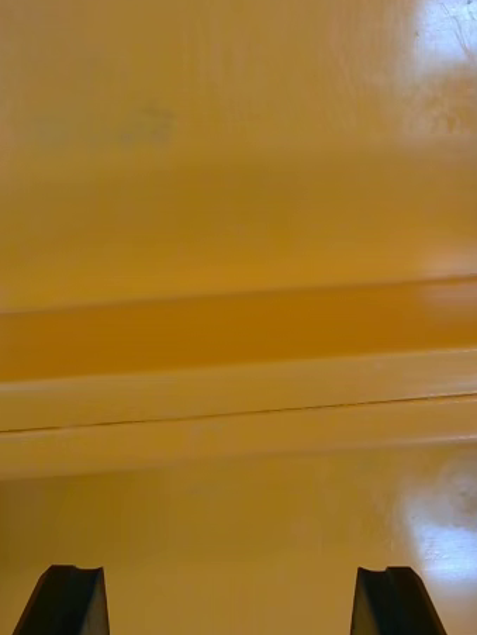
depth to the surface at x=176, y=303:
215 mm
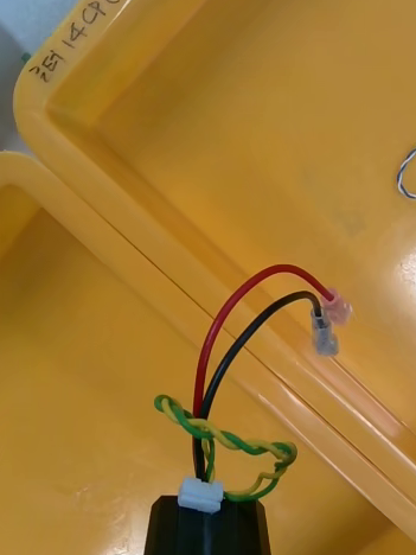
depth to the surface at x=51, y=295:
282 mm
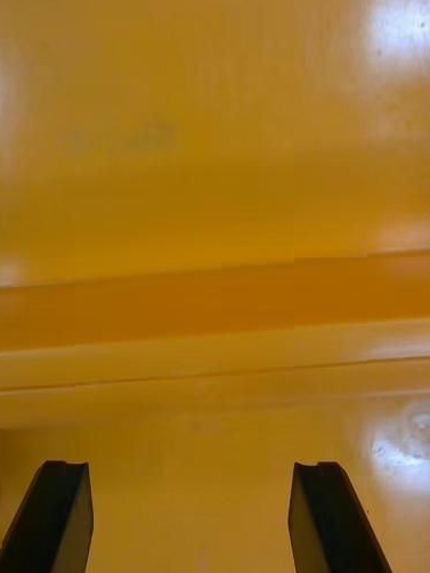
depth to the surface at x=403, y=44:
185 mm
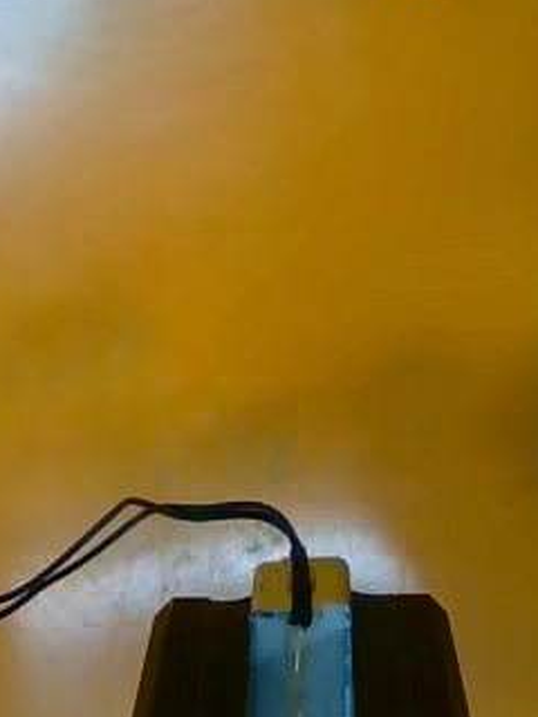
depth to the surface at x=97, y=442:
136 mm
